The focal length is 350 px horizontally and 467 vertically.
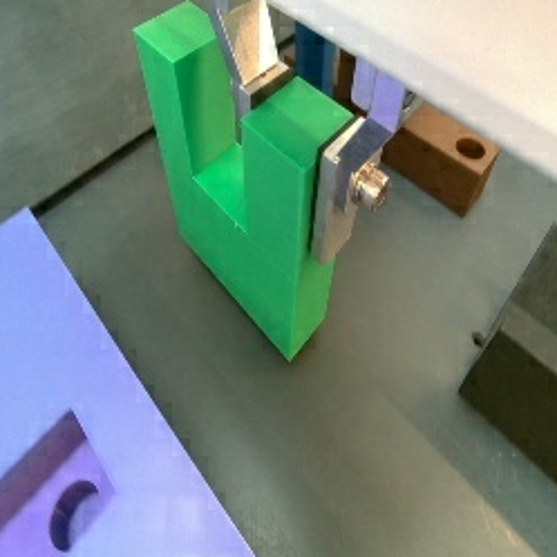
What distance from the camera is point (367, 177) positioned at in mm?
120

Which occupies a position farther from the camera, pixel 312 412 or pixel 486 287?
pixel 486 287

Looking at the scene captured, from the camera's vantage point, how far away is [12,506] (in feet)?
0.424

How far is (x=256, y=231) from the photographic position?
0.525ft

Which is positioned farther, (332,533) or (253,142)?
(332,533)

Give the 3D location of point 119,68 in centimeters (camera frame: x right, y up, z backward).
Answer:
(-12.9, 12.9, -28.2)

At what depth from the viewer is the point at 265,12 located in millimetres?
132

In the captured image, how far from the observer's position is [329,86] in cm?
20.2

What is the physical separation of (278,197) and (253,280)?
2.27 inches

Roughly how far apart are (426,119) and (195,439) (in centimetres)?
22.5

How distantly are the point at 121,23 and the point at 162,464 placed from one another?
0.275 metres

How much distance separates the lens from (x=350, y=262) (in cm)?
23.2

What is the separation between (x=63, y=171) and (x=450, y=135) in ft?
0.933

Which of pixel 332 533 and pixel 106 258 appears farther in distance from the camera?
pixel 106 258

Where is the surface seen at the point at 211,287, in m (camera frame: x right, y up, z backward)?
(-0.043, -0.004, -0.224)

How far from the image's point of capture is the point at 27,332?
5.80 inches

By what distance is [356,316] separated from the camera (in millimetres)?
212

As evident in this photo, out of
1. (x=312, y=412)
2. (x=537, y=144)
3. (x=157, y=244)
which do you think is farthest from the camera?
(x=157, y=244)

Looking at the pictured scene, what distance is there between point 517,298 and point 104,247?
0.872ft

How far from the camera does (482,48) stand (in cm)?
6.2

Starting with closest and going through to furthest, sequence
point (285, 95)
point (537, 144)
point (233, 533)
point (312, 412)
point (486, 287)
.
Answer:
1. point (537, 144)
2. point (233, 533)
3. point (285, 95)
4. point (312, 412)
5. point (486, 287)

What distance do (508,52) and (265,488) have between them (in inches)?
6.15

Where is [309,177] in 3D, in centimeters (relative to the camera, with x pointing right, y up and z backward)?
(1.1, 2.6, -12.2)
